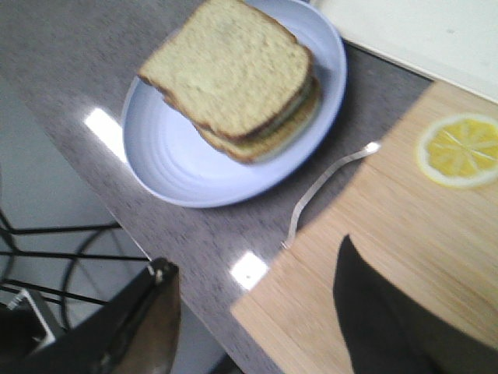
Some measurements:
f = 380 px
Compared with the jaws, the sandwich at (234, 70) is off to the left.
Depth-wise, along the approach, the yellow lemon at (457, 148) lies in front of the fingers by 0.16 meters.
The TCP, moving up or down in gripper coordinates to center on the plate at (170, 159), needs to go 0.05 meters down.
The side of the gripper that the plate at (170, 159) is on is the left.
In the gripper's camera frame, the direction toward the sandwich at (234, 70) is up.
